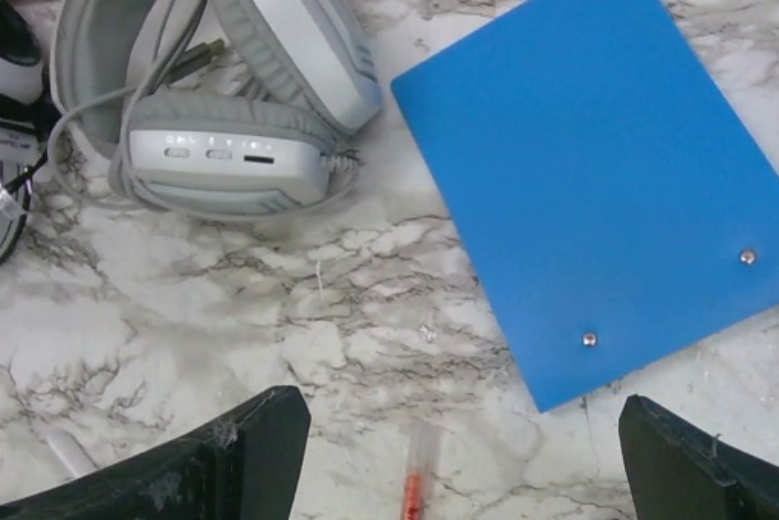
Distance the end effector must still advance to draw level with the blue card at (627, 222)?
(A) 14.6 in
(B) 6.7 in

(B)

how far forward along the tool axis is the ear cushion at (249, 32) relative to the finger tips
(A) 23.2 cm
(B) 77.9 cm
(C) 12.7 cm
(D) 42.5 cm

(A)

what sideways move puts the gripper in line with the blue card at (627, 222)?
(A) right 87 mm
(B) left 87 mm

(A)

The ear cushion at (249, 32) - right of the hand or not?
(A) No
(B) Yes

(A)

